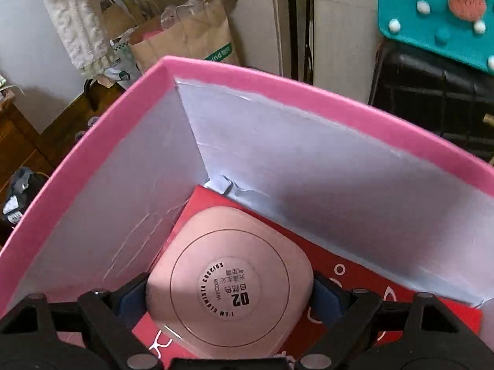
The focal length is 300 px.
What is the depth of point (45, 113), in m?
1.145
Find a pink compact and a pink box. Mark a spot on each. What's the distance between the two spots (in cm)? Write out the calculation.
Pink compact: at (231, 292), depth ≈ 11.2 cm
Pink box: at (312, 92), depth ≈ 9.4 cm
Gap in the image plane ≈ 7.9 cm
Depth gap = 11.2 - 9.4 = 1.8 cm
Total distance = √(gap in the image plane² + depth gap²) = √(7.9² + 1.8²) = 8.1 cm
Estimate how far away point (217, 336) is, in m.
0.107
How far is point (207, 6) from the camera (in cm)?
75.3
